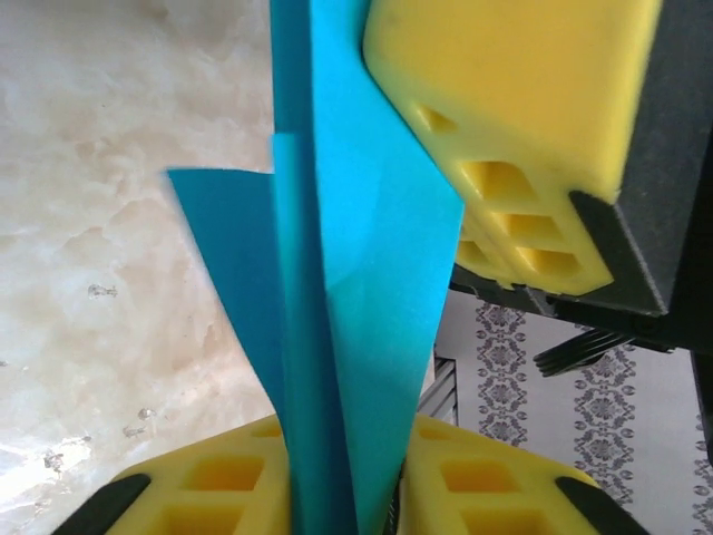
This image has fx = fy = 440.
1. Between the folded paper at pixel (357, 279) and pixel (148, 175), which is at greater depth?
I'd go with pixel (148, 175).
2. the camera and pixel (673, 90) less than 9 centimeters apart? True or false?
True
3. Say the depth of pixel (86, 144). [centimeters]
The depth is 20.6 centimeters.
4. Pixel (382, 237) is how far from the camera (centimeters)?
It's about 6.4 centimeters away.
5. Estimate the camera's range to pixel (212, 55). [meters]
Roughly 0.270 meters from the viewpoint.
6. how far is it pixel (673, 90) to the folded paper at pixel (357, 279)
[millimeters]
Straight line: 54 millimeters.
